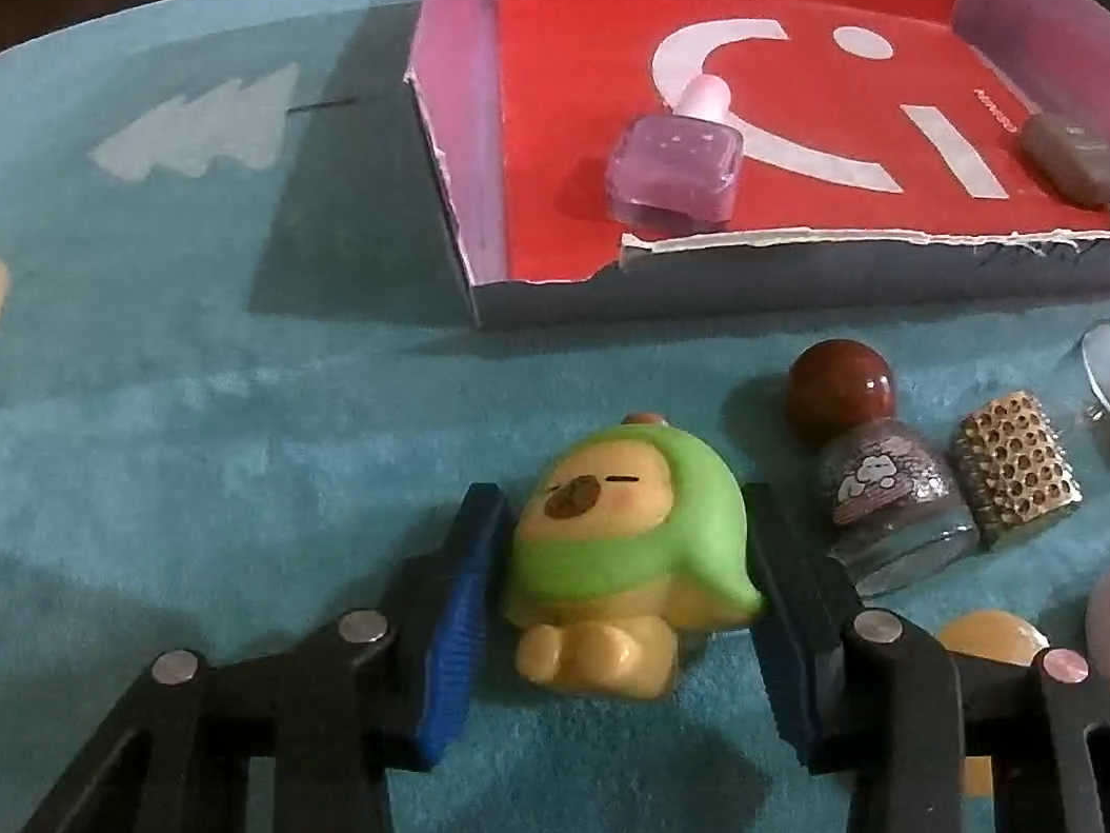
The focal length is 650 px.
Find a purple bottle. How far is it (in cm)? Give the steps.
Location: (675, 165)
Endpoints: (617, 142), (741, 161)
Size in pixels = sqrt((741 - 617)^2 + (161 - 142)^2) = 125 px
Physical size: about 3.4 cm
Depth = focal length * physical size / size in pixels = 650 * 3.4 / 125 = 17.7 cm
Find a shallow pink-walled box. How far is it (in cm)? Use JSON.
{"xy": [1050, 41], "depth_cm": 27.8}
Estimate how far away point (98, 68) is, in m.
0.24
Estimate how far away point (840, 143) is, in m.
0.22
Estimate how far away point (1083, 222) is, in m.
0.21
